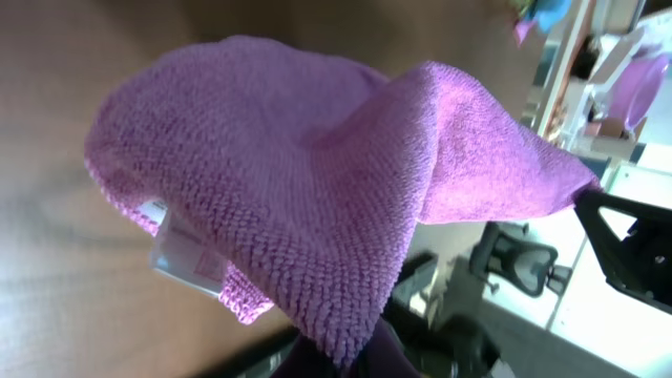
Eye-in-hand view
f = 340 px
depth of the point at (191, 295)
Somewhere near 25.3cm.

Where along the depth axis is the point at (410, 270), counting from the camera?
It's about 53.8cm away.

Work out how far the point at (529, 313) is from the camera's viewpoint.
318.8cm from the camera.

